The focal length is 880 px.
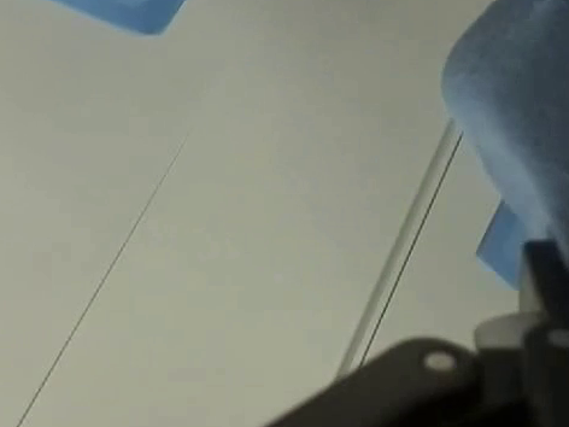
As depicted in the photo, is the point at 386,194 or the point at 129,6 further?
the point at 386,194

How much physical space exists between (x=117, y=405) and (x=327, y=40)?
2.525 ft

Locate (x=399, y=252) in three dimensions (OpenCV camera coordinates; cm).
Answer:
(21.1, 7.1, 159.8)

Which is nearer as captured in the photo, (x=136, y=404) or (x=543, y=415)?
(x=543, y=415)

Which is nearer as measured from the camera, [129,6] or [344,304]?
[129,6]

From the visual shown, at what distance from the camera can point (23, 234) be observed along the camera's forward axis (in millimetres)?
1548

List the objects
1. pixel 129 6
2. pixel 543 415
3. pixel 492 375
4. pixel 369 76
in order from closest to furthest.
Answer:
pixel 543 415, pixel 492 375, pixel 129 6, pixel 369 76

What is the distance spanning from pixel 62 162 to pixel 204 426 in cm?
51.4

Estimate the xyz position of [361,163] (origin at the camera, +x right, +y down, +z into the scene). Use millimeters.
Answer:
(144, -94, 1641)

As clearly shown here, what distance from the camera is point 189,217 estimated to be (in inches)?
62.44

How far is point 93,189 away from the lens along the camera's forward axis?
1581mm

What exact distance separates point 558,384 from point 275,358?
1436 millimetres

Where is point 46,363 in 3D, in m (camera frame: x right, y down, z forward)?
(-0.376, 0.240, 1.495)

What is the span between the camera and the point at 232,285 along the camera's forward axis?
1557 millimetres

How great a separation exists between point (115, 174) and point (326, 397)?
1512 millimetres

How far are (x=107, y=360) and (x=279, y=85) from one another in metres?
0.580

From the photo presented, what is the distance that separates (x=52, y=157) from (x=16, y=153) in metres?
0.058

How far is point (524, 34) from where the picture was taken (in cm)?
15.3

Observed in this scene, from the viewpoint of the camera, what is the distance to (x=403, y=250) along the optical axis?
5.244 feet

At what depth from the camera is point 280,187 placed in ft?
5.302

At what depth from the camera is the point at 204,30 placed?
5.553 feet

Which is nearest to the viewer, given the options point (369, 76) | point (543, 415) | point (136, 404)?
point (543, 415)

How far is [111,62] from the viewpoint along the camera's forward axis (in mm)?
1651
